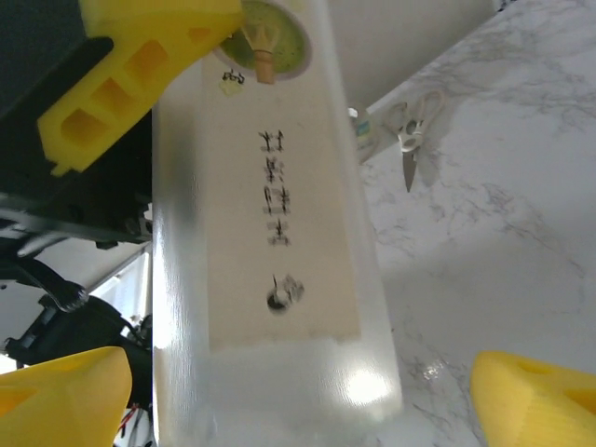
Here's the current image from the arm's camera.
[request] Which one is less deep in the scene, the point at (526, 238) or the point at (390, 64)?
[reply] The point at (526, 238).
[request] For this image, determine the depth of the marble tabletop @ (484, 242). A rough figure will do.
[reply] 33 cm.
[request] Given the point at (508, 341) and the point at (489, 275), return the one closer to the camera.
[reply] The point at (508, 341).
[request] please estimate depth for the point at (435, 332)
A rough figure will do.
[reply] 30 cm.
[request] What's the camera's distance to the point at (397, 234)? A rough figure will do.
[reply] 39 cm.
[request] Give me the depth of the point at (379, 431). A rough figure will do.
[reply] 27 cm.
